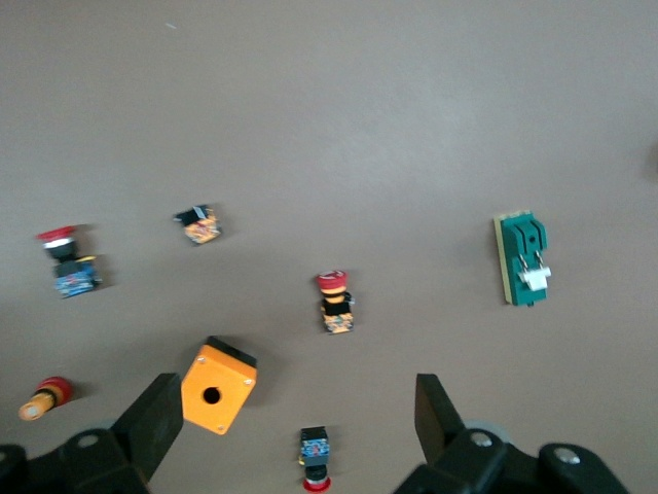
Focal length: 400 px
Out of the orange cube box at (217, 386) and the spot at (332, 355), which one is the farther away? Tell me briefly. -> The more distant is the spot at (332, 355).
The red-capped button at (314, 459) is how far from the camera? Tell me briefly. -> The red-capped button at (314, 459) sits about 524 millimeters away.
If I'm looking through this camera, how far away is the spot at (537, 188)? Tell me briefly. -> 537 millimeters from the camera.
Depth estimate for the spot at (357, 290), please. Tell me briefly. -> Somewhere near 526 millimeters.
